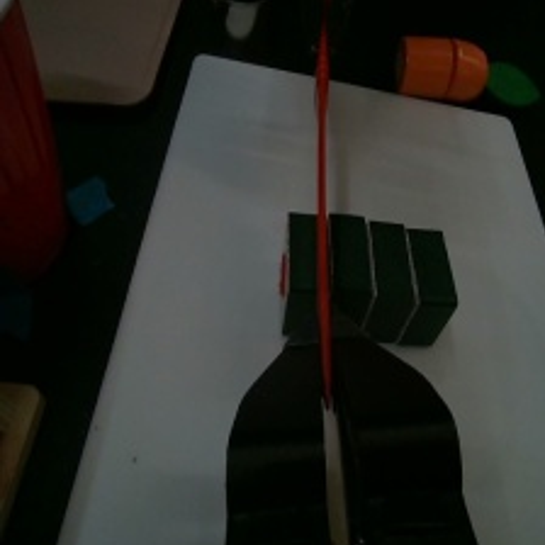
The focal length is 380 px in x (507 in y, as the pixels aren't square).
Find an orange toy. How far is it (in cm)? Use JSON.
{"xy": [448, 64], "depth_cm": 31.0}
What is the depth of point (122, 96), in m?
0.266
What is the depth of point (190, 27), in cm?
31.7
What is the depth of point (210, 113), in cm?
27.6
